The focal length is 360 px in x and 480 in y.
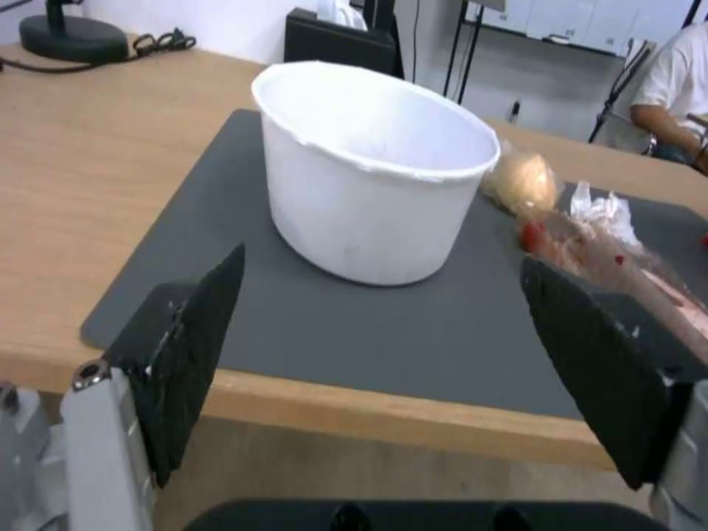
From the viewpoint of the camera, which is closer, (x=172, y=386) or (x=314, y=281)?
(x=172, y=386)

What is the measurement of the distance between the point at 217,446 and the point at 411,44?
2.622 meters

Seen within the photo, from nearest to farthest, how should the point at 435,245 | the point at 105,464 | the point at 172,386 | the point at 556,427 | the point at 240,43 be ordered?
the point at 105,464 → the point at 172,386 → the point at 556,427 → the point at 435,245 → the point at 240,43

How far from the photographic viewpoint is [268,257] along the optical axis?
0.315m

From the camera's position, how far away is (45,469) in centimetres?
7.1

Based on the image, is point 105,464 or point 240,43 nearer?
point 105,464

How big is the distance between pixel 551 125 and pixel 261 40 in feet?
9.962

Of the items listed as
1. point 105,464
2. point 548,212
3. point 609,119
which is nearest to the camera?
point 105,464

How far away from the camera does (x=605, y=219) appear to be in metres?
0.467

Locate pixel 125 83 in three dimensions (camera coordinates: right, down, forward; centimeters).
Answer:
(-34.8, -21.0, 54.1)

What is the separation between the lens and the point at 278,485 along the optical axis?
979mm

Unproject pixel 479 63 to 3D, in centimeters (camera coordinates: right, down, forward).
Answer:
(101.2, -123.5, 289.5)

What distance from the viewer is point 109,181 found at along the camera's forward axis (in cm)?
35.5

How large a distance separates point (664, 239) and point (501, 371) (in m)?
0.411

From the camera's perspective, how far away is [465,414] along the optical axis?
24.0 centimetres

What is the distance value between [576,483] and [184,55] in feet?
4.624

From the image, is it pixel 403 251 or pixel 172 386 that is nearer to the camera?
pixel 172 386

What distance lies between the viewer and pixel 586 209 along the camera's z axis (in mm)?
461

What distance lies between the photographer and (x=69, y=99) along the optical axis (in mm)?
471

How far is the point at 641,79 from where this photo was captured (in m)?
1.878

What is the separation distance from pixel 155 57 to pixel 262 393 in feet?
2.100

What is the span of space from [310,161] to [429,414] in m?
0.156

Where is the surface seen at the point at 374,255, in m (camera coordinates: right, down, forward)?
(0.016, -0.008, 0.295)
